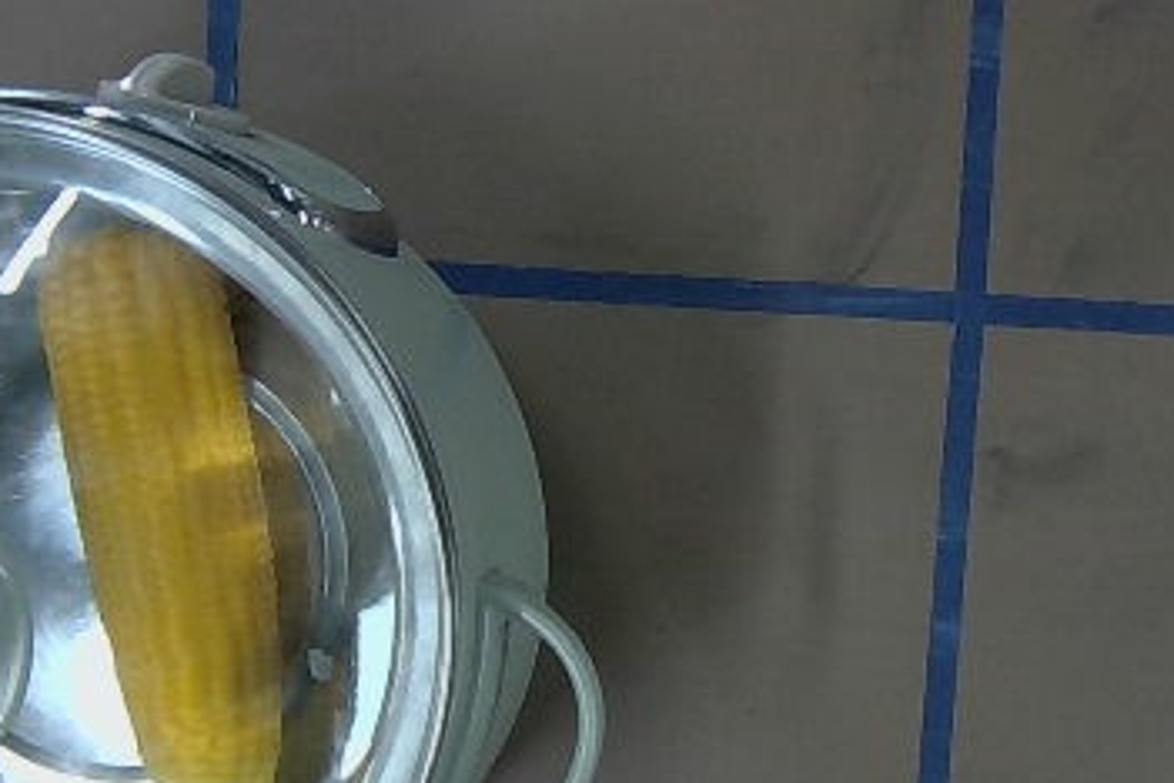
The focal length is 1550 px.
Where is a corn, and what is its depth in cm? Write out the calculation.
Pixel: (135, 309)
Opposite edges: (91, 574), (268, 539)
Size in the image = √((268 - 91)² + (574 - 539)²) = 180 px
Physical size ≈ 4.6 cm
Depth = focal length × physical size / size in the image = 1550 × 4.6 / 180 = 39.6 cm
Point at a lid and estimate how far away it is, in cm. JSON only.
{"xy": [75, 560], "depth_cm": 41.8}
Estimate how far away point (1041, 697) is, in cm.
49.2
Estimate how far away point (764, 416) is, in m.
0.487
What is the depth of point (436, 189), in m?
0.484
